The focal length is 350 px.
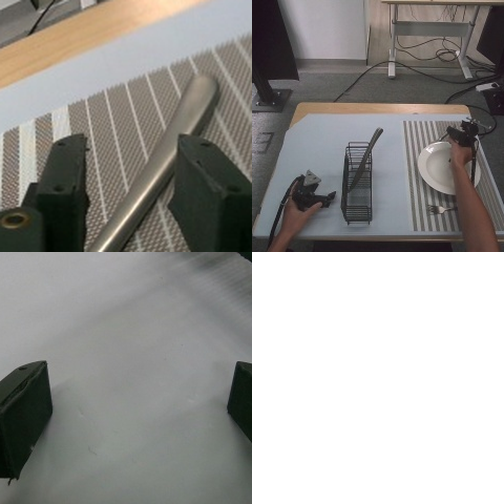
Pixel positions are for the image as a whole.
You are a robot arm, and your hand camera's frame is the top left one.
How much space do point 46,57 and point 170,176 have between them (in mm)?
173

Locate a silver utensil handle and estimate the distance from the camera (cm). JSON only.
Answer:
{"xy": [155, 181], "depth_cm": 16.0}

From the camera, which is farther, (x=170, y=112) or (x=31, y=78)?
(x=31, y=78)

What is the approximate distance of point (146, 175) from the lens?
16.3 cm

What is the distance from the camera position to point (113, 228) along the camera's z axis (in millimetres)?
150

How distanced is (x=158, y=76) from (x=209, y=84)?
1.23 inches

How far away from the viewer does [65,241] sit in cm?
7.7

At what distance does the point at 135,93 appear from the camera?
20.0 cm

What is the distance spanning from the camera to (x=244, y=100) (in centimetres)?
17.3

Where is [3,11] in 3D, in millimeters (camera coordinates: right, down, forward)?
(-568, -528, 1618)

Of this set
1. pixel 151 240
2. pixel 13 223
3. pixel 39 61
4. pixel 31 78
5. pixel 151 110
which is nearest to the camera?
pixel 13 223

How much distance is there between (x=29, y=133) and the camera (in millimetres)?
210

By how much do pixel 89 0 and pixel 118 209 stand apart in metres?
1.415

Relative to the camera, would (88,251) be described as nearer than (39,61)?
Yes

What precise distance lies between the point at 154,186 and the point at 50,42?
7.37 inches

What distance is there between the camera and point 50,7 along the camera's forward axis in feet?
5.231

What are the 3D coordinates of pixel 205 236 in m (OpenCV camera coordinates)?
(0.018, 0.025, 0.081)

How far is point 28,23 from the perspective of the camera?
1597mm
